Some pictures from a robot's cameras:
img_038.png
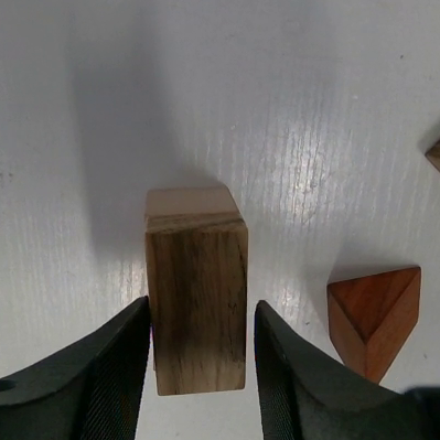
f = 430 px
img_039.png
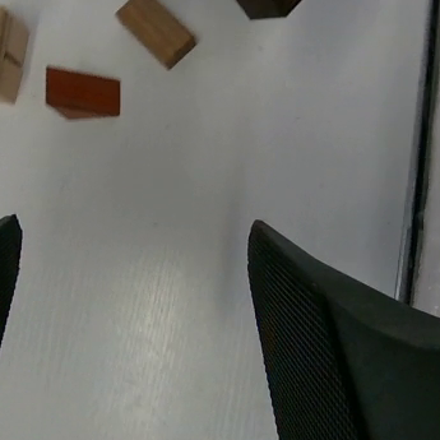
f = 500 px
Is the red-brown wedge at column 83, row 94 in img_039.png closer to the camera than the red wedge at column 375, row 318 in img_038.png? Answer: no
